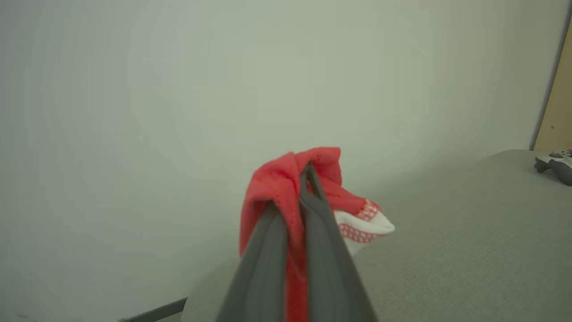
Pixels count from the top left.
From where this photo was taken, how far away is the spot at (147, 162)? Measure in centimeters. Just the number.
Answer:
53.0
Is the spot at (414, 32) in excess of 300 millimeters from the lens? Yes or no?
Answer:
Yes
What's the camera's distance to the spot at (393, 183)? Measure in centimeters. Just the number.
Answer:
86.6
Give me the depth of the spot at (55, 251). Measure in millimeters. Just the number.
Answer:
525
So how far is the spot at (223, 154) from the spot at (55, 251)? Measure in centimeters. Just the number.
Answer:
47.6
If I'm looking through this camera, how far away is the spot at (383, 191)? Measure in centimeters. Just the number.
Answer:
86.2
